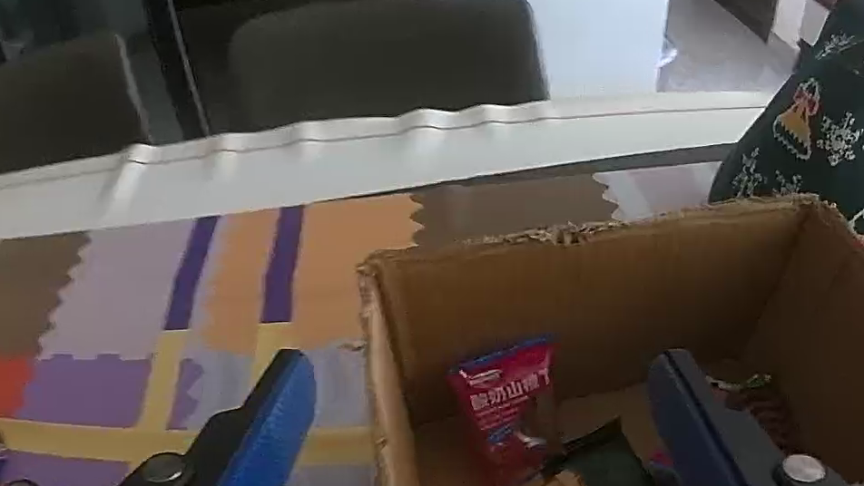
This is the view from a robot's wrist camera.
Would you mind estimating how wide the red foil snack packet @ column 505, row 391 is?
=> About 4.6 cm
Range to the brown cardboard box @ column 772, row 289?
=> About 29.7 cm
